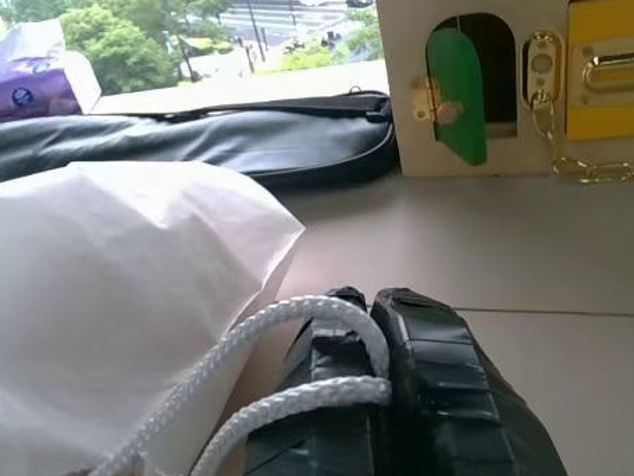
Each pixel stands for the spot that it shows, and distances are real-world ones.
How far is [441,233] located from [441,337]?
243 mm

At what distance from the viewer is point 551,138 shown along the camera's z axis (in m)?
0.315

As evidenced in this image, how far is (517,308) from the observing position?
0.243m

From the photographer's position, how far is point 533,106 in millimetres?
306

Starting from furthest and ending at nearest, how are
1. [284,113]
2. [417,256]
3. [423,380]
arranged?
[284,113], [417,256], [423,380]

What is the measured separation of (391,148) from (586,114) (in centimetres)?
11.8

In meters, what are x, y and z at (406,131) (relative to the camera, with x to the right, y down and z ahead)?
(0.056, -0.066, 0.351)

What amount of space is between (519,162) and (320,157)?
125 mm

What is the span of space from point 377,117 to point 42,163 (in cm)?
26.1

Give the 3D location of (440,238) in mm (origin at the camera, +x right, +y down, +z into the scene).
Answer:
(66, 1, 302)

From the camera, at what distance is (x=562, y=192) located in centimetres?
30.7

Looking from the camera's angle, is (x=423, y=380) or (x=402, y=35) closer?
(x=423, y=380)

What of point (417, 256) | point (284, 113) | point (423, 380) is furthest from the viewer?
point (284, 113)

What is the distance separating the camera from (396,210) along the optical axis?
0.336m

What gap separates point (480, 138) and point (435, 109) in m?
0.032

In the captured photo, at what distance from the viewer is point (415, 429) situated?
0.195ft

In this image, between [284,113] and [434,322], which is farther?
[284,113]

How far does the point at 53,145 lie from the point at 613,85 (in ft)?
1.311

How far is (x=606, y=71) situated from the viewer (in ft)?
0.935

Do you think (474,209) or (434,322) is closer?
(434,322)

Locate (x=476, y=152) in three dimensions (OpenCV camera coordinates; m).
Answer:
(0.092, -0.049, 0.325)

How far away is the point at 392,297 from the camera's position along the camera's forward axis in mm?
80

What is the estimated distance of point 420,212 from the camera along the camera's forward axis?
0.328m
